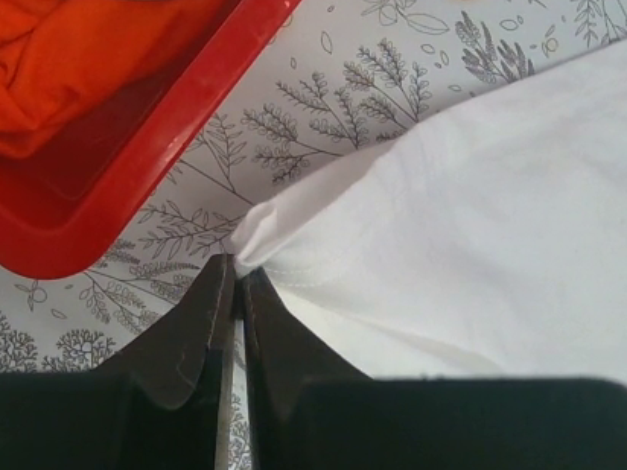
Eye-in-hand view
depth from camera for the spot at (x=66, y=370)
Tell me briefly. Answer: I'd estimate 234 mm.
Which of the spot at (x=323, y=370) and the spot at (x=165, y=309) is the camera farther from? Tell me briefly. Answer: Probably the spot at (x=165, y=309).
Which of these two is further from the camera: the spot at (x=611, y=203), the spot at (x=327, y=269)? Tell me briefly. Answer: The spot at (x=611, y=203) lies farther out.
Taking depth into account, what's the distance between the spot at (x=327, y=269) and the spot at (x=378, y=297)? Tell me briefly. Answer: It's about 26 mm.
